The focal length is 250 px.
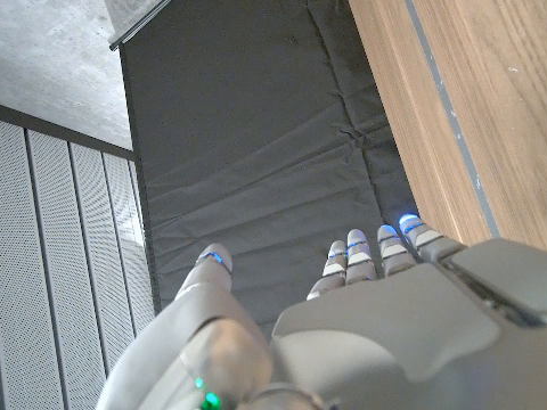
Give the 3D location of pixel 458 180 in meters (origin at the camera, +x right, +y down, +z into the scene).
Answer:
(0.220, -0.026, 0.286)

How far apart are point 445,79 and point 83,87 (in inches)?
62.12

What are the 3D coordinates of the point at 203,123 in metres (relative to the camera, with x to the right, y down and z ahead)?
(-0.232, -0.250, 0.882)

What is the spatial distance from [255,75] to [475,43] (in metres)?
0.696

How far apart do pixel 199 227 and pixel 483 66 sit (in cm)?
78.2

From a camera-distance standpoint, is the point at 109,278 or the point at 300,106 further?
the point at 109,278

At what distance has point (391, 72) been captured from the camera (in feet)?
1.398

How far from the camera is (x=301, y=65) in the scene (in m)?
0.738

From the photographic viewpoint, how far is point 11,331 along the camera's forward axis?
3.470ft

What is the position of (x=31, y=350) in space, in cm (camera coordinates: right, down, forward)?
(-99.1, 55.2, 108.7)

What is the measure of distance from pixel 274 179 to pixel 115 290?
129.7cm

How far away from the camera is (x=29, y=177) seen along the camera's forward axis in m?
1.304

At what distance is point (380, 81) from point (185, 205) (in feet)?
2.199

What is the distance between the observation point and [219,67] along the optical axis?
0.878 m

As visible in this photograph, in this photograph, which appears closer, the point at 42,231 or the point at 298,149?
the point at 298,149

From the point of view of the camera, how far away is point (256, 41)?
82.1 centimetres

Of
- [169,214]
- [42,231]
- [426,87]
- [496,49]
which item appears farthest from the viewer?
[42,231]

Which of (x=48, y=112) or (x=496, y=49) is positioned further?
(x=48, y=112)

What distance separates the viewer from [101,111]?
1497 mm

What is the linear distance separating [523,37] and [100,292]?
176.3cm

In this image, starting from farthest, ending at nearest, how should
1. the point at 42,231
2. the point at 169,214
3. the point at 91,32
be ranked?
the point at 42,231
the point at 91,32
the point at 169,214

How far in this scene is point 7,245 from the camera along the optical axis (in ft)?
3.749

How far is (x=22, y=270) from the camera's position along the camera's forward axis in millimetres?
1157
